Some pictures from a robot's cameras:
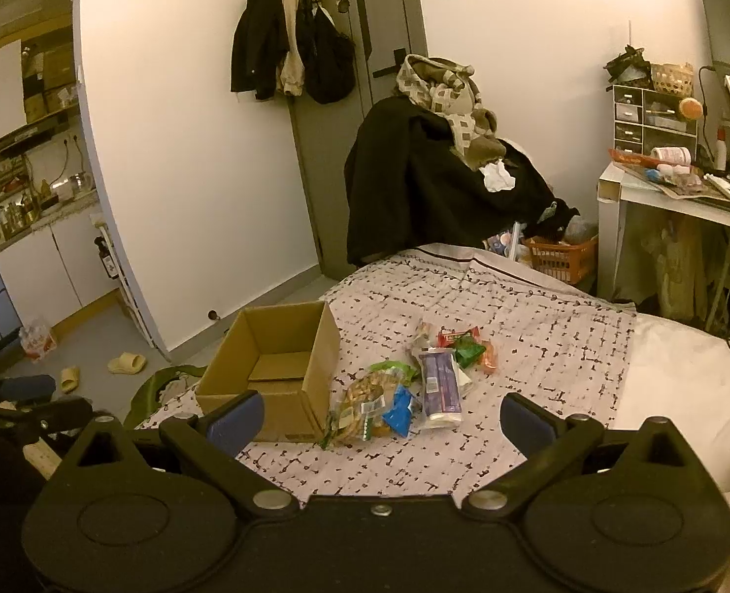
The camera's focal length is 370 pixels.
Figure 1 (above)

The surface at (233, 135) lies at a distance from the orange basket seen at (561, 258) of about 140.2 cm.
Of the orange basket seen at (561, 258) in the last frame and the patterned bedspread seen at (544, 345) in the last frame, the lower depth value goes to the patterned bedspread.
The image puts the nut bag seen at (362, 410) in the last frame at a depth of 44.0 cm.
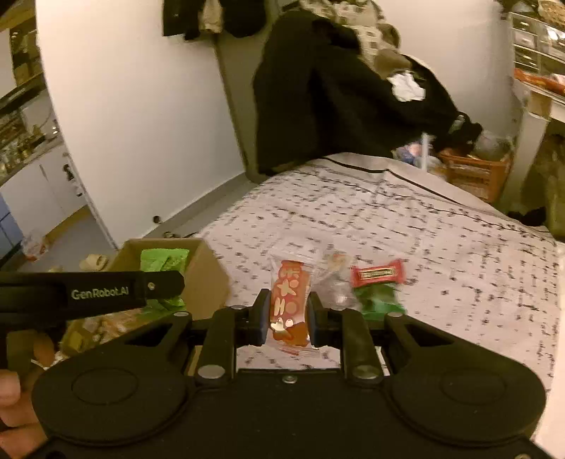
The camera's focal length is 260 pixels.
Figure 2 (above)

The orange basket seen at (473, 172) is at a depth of 38.7 cm.
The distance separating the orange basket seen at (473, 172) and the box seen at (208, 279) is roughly 47.1 cm.
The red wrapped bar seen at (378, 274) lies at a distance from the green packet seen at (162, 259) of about 24.7 cm.
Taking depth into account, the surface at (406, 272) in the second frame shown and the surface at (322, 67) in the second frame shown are 39.3 cm apart.
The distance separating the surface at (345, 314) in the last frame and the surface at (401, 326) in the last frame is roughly 2.1 cm.
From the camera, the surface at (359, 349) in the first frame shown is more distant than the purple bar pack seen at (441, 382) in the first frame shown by 15.8 cm.
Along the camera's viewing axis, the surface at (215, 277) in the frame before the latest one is 155.5 cm out.
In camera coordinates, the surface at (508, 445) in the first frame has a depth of 37.4 cm.
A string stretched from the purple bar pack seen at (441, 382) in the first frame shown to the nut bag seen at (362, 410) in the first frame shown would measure 10.5 cm.
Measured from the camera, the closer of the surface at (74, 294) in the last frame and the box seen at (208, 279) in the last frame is the surface at (74, 294) in the last frame.
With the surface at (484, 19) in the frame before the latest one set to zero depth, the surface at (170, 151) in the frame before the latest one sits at 39.7 cm.
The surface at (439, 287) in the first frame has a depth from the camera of 71.6 cm.
